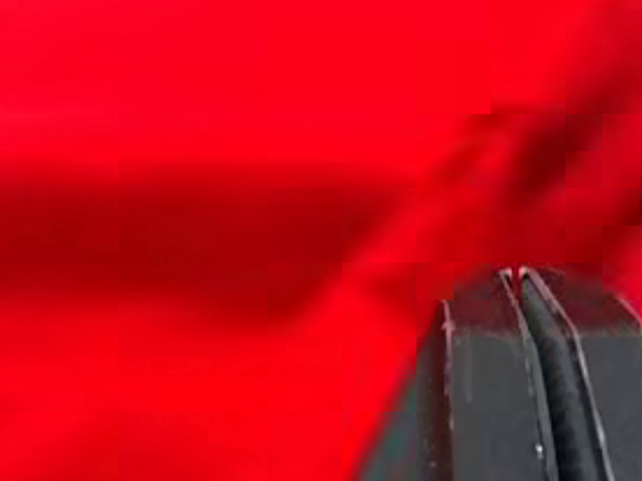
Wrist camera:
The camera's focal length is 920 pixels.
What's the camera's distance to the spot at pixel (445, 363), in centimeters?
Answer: 7.1 centimeters
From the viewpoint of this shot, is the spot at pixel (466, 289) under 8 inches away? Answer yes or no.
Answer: yes
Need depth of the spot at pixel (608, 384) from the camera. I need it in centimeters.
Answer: 6.6 centimeters
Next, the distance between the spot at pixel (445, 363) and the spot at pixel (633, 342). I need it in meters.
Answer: 0.015 meters
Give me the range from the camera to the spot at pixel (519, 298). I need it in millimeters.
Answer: 80 millimeters
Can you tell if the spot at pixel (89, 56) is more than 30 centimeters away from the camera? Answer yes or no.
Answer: no
